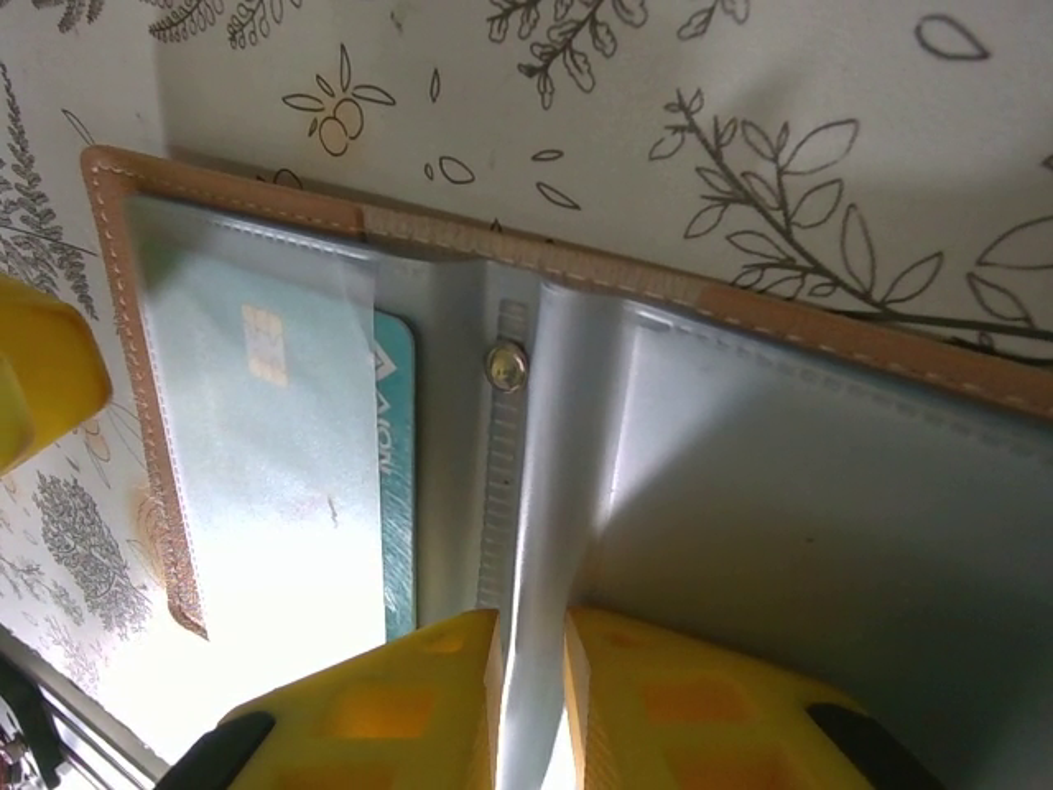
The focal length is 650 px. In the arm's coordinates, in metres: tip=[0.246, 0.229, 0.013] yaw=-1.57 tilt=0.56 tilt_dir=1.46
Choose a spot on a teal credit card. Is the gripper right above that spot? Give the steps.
Teal credit card: at (395, 478)
Going straight down, the gripper lands at: (539, 639)
Gap right in the image ≈ -0.018 m
Gap up in the image ≈ 0.025 m
Image right, in the arm's axes = (cos(yaw), sin(yaw)) = (cos(-1.57), sin(-1.57)) = (0.001, -1.000)
Image up, in the arm's axes = (-sin(yaw), cos(yaw)) = (1.000, 0.001)
Move = gap right × image right + gap up × image up = -0.018 × (0.001, -1.000) + 0.025 × (1.000, 0.001) = (0.025, 0.018) m
Target = tip + move = (0.246, 0.229) + (0.025, 0.018) = (0.271, 0.247) m
Distance to move = √(0.025² + 0.018²) = 0.031 m
Lined up (within 0.02 m)? 0.031 ≥ 0.02, so no
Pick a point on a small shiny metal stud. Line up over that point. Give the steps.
Small shiny metal stud: at (505, 364)
Going straight down, the gripper lands at: (539, 639)
Gap right in the image ≈ -0.004 m
Gap up in the image ≈ 0.041 m
Image right, in the arm's axes = (cos(yaw), sin(yaw)) = (cos(-1.57), sin(-1.57)) = (0.001, -1.000)
Image up, in the arm's axes = (-sin(yaw), cos(yaw)) = (1.000, 0.001)
Move = gap right × image right + gap up × image up = -0.004 × (0.001, -1.000) + 0.041 × (1.000, 0.001) = (0.041, 0.004) m
Target = tip + move = (0.246, 0.229) + (0.041, 0.004) = (0.287, 0.233) m
Distance to move = √(0.041² + 0.004²) = 0.041 m
Lined up already (within 0.02 m)? 0.041 ≥ 0.02, so no
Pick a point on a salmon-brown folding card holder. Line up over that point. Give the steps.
Salmon-brown folding card holder: at (124, 185)
Going straight down, the gripper lands at: (539, 639)
Gap right in the image ≈ -0.078 m
Gap up in the image ≈ 0.061 m
Image right, in the arm's axes = (cos(yaw), sin(yaw)) = (cos(-1.57), sin(-1.57)) = (0.001, -1.000)
Image up, in the arm's axes = (-sin(yaw), cos(yaw)) = (1.000, 0.001)
Move = gap right × image right + gap up × image up = -0.078 × (0.001, -1.000) + 0.061 × (1.000, 0.001) = (0.061, 0.078) m
Target = tip + move = (0.246, 0.229) + (0.061, 0.078) = (0.307, 0.307) m
Distance to move = √(0.061² + 0.078²) = 0.099 m
Lined up already (within 0.02 m)? 0.099 ≥ 0.02, so no
